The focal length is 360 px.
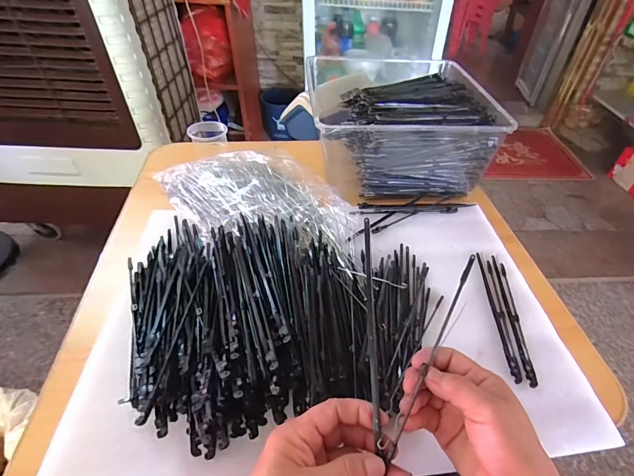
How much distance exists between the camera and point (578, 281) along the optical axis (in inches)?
54.46

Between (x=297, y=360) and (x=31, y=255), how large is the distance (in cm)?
155.0

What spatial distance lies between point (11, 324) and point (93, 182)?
529 millimetres

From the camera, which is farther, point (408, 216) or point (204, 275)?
point (408, 216)

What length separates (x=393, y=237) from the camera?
52.0cm

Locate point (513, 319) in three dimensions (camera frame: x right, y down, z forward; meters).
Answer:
(0.238, 0.098, 0.410)

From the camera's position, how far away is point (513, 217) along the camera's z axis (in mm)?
1672

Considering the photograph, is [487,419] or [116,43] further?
[116,43]

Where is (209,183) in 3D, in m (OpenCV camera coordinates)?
(-0.158, -0.082, 0.559)

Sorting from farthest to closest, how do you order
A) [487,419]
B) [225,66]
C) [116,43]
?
[225,66], [116,43], [487,419]

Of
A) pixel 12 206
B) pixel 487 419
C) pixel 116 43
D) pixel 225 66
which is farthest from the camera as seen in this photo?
pixel 225 66

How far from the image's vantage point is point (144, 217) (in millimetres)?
554

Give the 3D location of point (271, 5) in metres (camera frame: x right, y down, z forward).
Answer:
(-0.218, -1.187, 1.866)

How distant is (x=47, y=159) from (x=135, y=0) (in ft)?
1.88

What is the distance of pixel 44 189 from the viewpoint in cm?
132.8

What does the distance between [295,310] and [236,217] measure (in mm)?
177

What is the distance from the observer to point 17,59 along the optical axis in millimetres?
1023

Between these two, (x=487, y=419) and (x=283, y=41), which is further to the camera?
(x=283, y=41)

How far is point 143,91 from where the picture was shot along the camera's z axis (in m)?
1.07

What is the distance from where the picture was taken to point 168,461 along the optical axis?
32.1cm

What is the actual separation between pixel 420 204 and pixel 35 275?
1.45 m

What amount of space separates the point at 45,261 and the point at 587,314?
2.06 m

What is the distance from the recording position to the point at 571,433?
0.33 m
